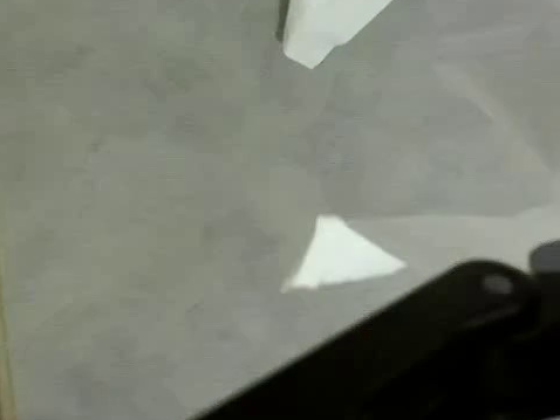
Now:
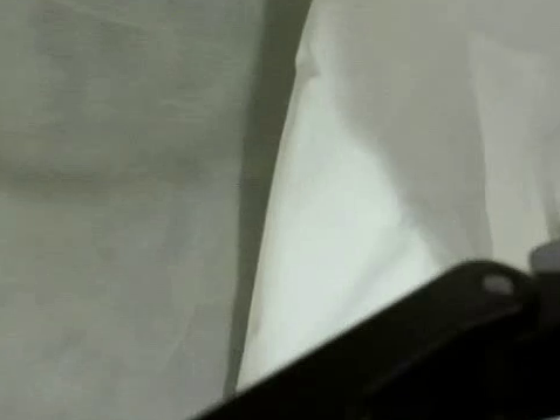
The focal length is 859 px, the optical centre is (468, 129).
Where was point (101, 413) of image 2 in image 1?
[211, 46]
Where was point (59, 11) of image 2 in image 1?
out of view
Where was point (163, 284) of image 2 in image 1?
out of view
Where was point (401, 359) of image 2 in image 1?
on the gripper
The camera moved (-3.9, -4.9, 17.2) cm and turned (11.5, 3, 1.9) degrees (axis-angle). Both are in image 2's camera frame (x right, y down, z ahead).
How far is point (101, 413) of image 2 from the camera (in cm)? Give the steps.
In image 1: (211, 46)
Lens distortion: small
With the camera's turn undone = (211, 46) rotated by (-11.5, -3, -1.9) degrees = (161, 229)
Parallax in y = 229 − 413 = -184 px
Pixels from centre = 229 − 129 = 100 px
Depth = (focal length × move down − pixels from centre × move ahead) ÷ parallax = (859 × (-4.9) − 100 × 17.2) ÷ (-184) = (-4209.1 − 1720) ÷ (-184) = -5929.1 ÷ (-184) = 32.2 cm
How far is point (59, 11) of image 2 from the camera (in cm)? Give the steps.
In image 1: out of view, so can't triangulate
Depth ≈ 29.6 cm
